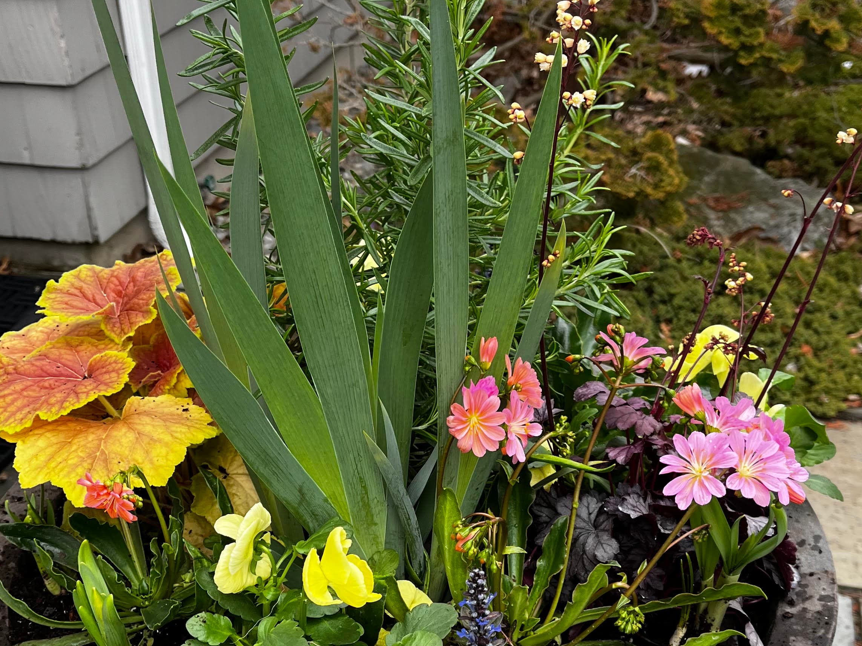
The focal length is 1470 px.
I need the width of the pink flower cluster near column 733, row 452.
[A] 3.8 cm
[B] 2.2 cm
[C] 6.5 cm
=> C
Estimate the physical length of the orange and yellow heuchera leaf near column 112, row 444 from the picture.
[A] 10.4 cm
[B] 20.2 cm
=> A
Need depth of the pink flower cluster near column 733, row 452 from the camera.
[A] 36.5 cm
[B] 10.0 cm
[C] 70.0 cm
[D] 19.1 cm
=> C
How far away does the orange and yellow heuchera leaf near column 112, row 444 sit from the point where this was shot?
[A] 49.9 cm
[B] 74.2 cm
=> B
